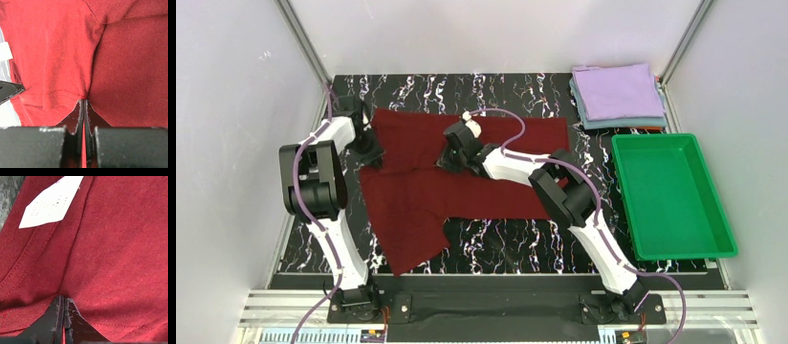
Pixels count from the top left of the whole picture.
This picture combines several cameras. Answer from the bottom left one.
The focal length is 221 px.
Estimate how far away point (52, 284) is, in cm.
14.3
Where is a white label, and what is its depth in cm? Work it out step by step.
Location: (54, 197)
Opposite edges: (48, 188), (67, 209)
Size in pixels = sqrt((67 - 48)^2 + (209 - 188)^2) = 28 px
Physical size: about 1.5 cm
Distance from the camera = focal length * physical size / size in pixels = 221 * 1.5 / 28 = 11.8 cm
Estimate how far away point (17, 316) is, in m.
0.14
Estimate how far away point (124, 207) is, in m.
0.12
